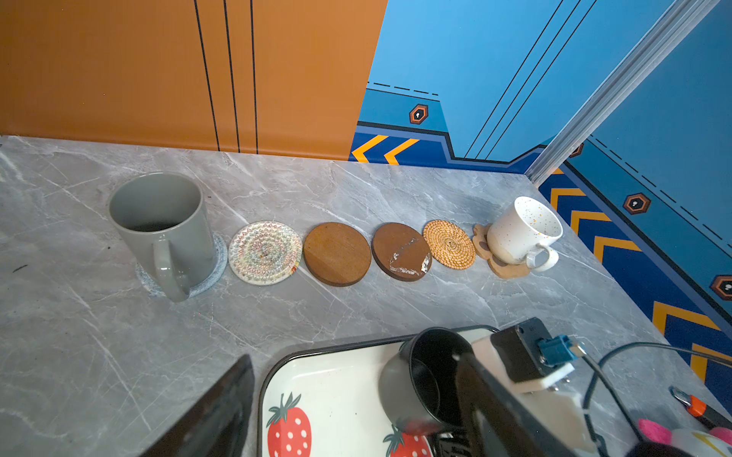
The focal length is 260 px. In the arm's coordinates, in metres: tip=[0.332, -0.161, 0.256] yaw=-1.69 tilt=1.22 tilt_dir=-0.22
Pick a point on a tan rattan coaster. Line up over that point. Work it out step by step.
Tan rattan coaster: at (451, 246)
Spot straight below the gripper: (292, 440)
Offset right in the picture ≈ 0.254 m
Offset up in the picture ≈ 0.275 m
Picture right, in the arm's axes = (cos(yaw), sin(yaw)) = (cos(-1.69), sin(-1.69)) = (-0.119, -0.993)
Picture up, in the arm's axes = (-sin(yaw), cos(yaw)) = (0.993, -0.119)
Move = offset right * picture right + offset up * picture up = 0.254 * (-0.119, -0.993) + 0.275 * (0.993, -0.119) = (0.243, -0.285) m
Goal = tip + move = (0.332, -0.161) + (0.243, -0.285) = (0.575, -0.446) m
Distance to move = sqrt(0.243^2 + (-0.285)^2) = 0.375 m
Lined up to begin with (within 0.02 m)? 0.375 >= 0.02, so no
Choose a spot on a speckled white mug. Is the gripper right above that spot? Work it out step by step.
Speckled white mug: at (527, 229)
Spot straight below the gripper: (292, 440)
Offset right in the picture ≈ 0.338 m
Offset up in the picture ≈ 0.256 m
Picture right, in the arm's axes = (cos(yaw), sin(yaw)) = (cos(-1.69), sin(-1.69)) = (-0.119, -0.993)
Picture up, in the arm's axes = (-sin(yaw), cos(yaw)) = (0.993, -0.119)
Move = offset right * picture right + offset up * picture up = 0.338 * (-0.119, -0.993) + 0.256 * (0.993, -0.119) = (0.214, -0.366) m
Goal = tip + move = (0.332, -0.161) + (0.214, -0.366) = (0.546, -0.527) m
Distance to move = sqrt(0.214^2 + (-0.366)^2) = 0.424 m
Lined up (within 0.02 m)? 0.424 >= 0.02, so no
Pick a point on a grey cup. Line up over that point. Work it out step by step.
Grey cup: at (156, 208)
Spot straight below the gripper: (292, 440)
Offset right in the picture ≈ -0.190 m
Offset up in the picture ≈ 0.188 m
Picture right, in the arm's axes = (cos(yaw), sin(yaw)) = (cos(-1.69), sin(-1.69)) = (-0.119, -0.993)
Picture up, in the arm's axes = (-sin(yaw), cos(yaw)) = (0.993, -0.119)
Move = offset right * picture right + offset up * picture up = -0.190 * (-0.119, -0.993) + 0.188 * (0.993, -0.119) = (0.209, 0.166) m
Goal = tip + move = (0.332, -0.161) + (0.209, 0.166) = (0.541, 0.005) m
Distance to move = sqrt(0.209^2 + 0.166^2) = 0.267 m
Lined up to begin with (within 0.02 m)? 0.267 >= 0.02, so no
